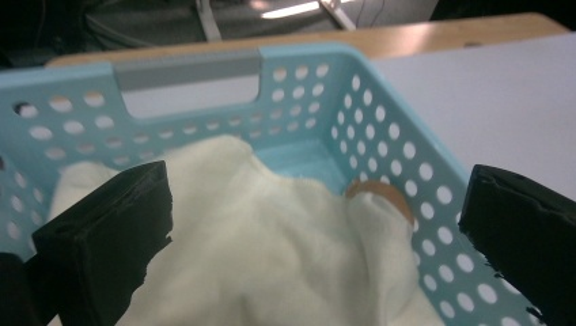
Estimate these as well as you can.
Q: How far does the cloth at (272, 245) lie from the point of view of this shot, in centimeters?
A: 17.3 centimeters
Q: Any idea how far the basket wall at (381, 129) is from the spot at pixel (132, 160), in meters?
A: 0.161 meters
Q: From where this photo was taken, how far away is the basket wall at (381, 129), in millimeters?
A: 182 millimeters
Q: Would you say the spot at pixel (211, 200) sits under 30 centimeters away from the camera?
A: Yes
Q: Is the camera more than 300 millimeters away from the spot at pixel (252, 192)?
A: No
